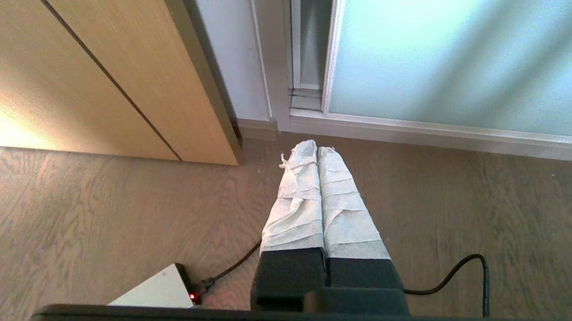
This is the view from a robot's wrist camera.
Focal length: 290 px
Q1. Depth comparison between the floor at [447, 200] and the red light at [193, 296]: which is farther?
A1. floor

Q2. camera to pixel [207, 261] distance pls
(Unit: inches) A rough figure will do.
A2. 26

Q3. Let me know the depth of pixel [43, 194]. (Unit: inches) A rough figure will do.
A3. 29

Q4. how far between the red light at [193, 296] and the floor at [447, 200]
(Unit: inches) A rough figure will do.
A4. 24

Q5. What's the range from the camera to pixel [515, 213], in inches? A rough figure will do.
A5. 27

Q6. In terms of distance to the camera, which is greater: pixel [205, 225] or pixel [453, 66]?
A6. pixel [205, 225]

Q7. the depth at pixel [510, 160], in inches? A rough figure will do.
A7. 29

